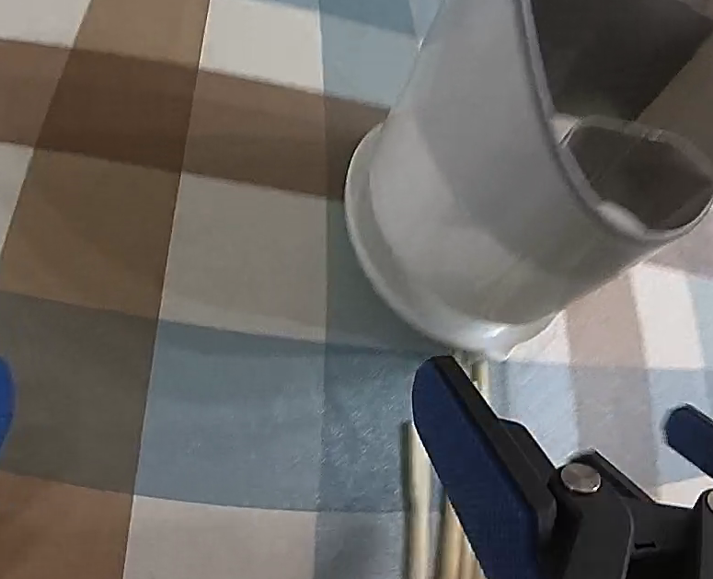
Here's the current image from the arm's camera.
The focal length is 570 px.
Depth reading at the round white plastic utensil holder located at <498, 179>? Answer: Roughly 6.1 in.
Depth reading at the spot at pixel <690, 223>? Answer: I'd say 6.3 in.
